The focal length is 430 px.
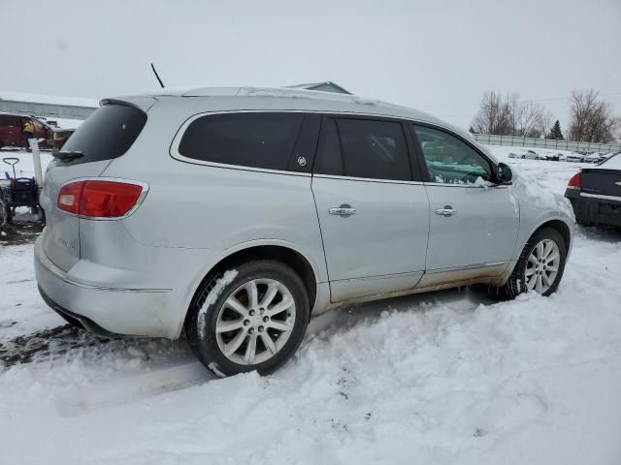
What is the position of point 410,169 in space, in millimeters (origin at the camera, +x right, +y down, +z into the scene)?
(778, -492, 3328)

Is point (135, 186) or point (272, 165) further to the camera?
point (272, 165)

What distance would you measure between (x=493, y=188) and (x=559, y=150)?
60.5 m

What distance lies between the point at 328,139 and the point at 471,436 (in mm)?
1998

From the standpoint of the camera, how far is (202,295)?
8.39 feet

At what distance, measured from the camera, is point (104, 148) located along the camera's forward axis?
8.18ft

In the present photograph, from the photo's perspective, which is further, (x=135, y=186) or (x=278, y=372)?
(x=278, y=372)

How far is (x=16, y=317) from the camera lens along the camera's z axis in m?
3.48

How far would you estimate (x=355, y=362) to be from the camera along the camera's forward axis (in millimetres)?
2971

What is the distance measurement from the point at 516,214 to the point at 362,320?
1.68m

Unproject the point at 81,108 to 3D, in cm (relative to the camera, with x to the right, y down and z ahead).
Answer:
(-2560, -1397, 4812)

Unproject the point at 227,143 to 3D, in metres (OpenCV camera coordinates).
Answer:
(-0.51, -0.54, 2.63)

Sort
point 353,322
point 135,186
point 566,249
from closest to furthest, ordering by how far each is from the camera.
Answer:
point 135,186 → point 353,322 → point 566,249

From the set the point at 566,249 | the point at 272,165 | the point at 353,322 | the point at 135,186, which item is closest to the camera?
the point at 135,186

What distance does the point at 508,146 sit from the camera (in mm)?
56562

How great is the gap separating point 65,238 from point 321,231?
153 cm

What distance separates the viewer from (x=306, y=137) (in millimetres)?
2906

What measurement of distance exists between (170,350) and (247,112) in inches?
69.4

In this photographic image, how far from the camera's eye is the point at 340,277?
119 inches

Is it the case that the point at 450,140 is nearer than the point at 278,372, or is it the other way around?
the point at 278,372

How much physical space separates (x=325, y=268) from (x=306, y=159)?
750 millimetres

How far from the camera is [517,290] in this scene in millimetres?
4062

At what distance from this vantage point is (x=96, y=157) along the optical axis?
8.13 ft
